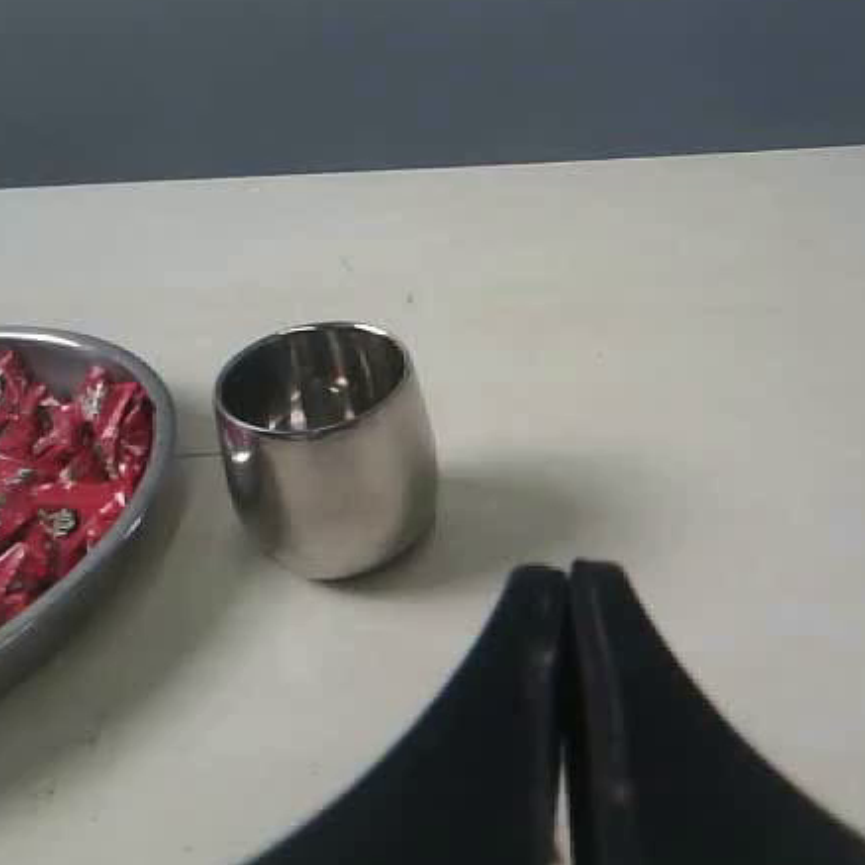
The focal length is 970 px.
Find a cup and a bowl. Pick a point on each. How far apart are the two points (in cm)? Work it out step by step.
Cup: pixel (329, 454), depth ≈ 31.6 cm
Bowl: pixel (62, 622), depth ≈ 31.9 cm
Offset in the image plane ≈ 10.2 cm
Depth offset = 31.9 - 31.6 = 0.3 cm
Straight-line distance = √(offset in the image plane² + depth offset²) = √(10.2² + 0.3²) = 10.2 cm
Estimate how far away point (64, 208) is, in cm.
63.9
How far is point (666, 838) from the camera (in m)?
0.06
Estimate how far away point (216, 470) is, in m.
0.42
